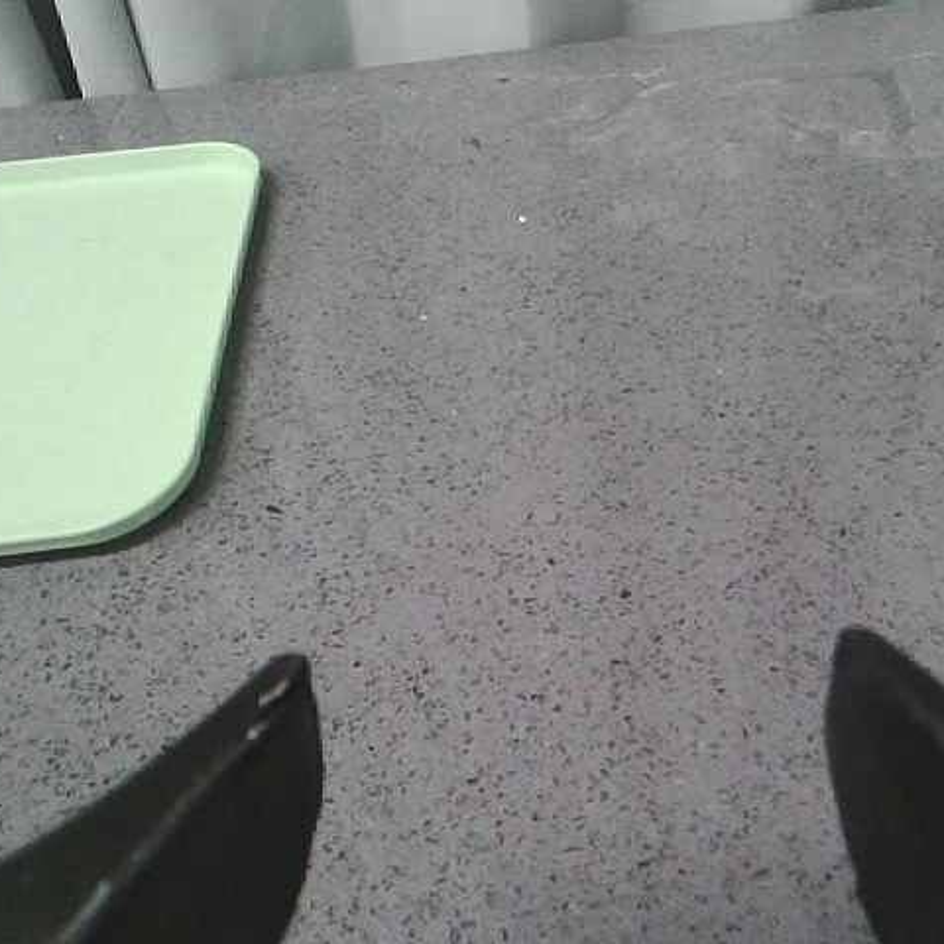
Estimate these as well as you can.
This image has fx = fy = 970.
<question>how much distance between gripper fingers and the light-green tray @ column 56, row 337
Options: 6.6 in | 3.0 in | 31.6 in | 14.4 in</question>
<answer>14.4 in</answer>
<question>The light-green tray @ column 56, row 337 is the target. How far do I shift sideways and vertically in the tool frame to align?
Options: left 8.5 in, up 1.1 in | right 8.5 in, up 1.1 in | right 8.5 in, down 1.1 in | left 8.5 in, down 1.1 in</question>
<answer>left 8.5 in, down 1.1 in</answer>
